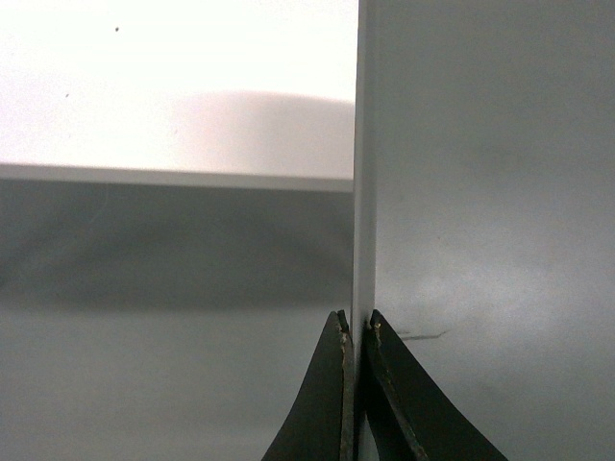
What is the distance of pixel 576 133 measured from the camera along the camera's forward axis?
13.1 cm

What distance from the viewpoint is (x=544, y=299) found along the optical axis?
11.2cm

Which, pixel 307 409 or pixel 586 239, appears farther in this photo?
pixel 586 239

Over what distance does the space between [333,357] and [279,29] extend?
0.27m

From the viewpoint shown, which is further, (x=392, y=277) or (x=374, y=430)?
(x=392, y=277)

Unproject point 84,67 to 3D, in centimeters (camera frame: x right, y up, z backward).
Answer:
(-15.5, 11.4, -26.0)

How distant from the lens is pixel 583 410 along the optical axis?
0.11 meters

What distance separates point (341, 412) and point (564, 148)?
114 millimetres

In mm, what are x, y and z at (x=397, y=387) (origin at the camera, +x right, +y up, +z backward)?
(15, -28, -72)

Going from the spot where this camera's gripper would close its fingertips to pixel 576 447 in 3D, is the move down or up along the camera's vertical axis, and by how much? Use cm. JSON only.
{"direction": "down", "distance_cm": 3.7}

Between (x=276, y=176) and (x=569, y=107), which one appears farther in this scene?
(x=276, y=176)

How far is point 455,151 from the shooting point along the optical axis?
0.12 metres

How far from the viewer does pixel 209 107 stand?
0.27 metres

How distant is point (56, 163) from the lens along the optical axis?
23.6cm

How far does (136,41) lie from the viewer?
10.51 inches

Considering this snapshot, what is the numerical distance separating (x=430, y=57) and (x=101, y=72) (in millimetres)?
233

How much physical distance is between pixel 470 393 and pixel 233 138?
216 mm

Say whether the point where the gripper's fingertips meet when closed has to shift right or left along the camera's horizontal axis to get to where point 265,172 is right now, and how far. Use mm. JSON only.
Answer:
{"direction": "left", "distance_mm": 41}

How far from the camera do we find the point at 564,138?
128 mm

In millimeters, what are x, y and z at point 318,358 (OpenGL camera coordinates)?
(1, -24, -79)

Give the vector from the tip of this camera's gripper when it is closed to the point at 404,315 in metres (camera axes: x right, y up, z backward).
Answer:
(0.015, 0.002, -0.005)

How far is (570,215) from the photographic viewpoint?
122mm

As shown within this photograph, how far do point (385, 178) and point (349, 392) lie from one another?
7.7 centimetres

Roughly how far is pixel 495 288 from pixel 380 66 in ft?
0.29

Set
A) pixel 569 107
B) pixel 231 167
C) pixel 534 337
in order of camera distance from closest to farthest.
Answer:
pixel 534 337, pixel 569 107, pixel 231 167

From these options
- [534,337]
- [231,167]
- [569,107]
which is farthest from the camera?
[231,167]

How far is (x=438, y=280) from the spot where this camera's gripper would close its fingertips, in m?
0.03
